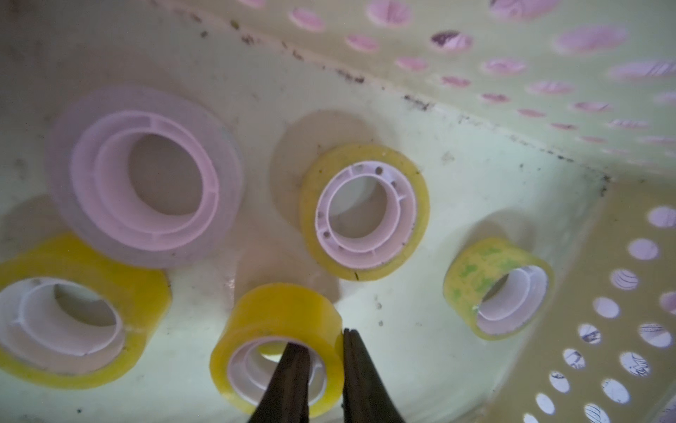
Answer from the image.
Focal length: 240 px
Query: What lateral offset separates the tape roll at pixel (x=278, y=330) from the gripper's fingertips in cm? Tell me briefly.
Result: Maybe 1.5 cm to the left.
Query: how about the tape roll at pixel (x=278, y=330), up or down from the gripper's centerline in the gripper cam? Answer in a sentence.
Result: It's up.
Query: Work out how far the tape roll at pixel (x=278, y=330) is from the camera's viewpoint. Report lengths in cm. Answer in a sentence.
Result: I'd estimate 7.0 cm.
